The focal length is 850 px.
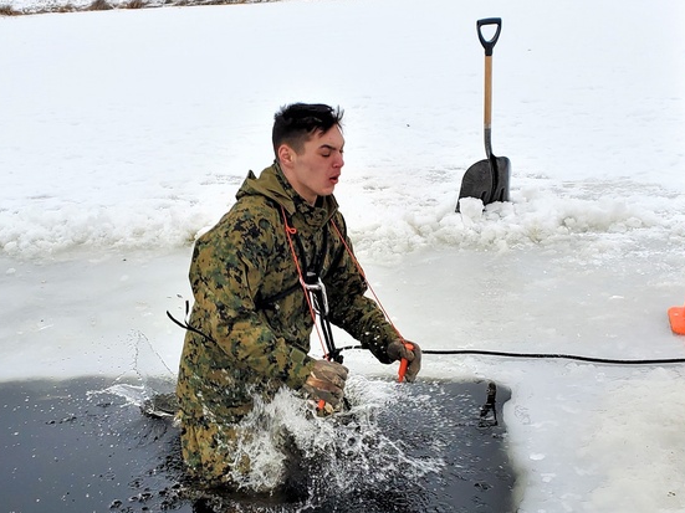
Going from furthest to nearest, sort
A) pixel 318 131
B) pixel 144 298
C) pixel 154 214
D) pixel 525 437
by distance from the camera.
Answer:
pixel 154 214
pixel 144 298
pixel 525 437
pixel 318 131

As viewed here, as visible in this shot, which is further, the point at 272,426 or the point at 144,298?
the point at 144,298

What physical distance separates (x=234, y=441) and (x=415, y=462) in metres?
0.73

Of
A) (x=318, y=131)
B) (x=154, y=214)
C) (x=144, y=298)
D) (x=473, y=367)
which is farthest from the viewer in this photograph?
(x=154, y=214)

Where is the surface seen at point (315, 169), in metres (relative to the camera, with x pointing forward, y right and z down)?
(2.98, -0.10, -0.30)

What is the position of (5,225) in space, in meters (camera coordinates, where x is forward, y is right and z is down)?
(6.33, -2.53, -0.23)

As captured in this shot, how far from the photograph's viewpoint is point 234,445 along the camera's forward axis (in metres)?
3.16

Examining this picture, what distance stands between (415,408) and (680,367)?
1273mm

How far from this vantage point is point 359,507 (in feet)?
10.0

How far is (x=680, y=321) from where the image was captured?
171 inches

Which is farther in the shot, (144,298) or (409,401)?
(144,298)

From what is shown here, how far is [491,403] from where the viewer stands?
3678 millimetres

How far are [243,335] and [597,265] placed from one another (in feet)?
10.3

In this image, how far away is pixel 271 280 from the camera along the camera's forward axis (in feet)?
10.0

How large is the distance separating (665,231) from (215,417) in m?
3.87

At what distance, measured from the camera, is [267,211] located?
2.99 metres

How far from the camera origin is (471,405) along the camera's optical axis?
378 centimetres

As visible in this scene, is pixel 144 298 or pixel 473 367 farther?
pixel 144 298

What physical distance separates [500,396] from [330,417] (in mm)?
824

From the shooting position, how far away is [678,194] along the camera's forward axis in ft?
21.7

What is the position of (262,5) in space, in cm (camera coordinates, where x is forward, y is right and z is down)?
(2097, -197, -618)

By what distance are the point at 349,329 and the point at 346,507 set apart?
72 cm

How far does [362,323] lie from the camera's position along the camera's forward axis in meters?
3.42
